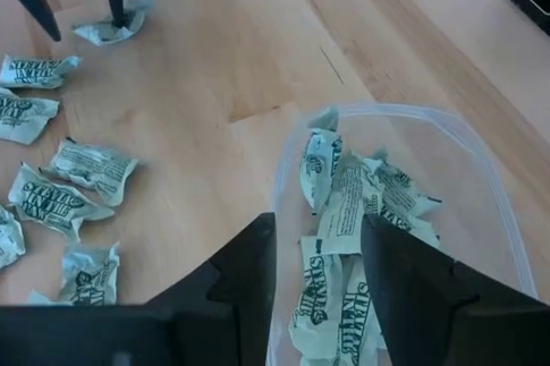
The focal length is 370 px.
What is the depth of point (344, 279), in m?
0.162
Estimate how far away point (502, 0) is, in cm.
27.1
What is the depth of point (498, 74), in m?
0.239
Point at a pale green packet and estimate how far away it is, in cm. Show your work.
Position in the image: (30, 73)
Endpoints: (0, 71), (66, 72)
Size in the image = sqrt((66 - 0)^2 + (72 - 71)^2) = 66 px
Physical size: about 3.9 cm
Distance = focal length * physical size / size in the image = 370 * 3.9 / 66 = 21.9 cm
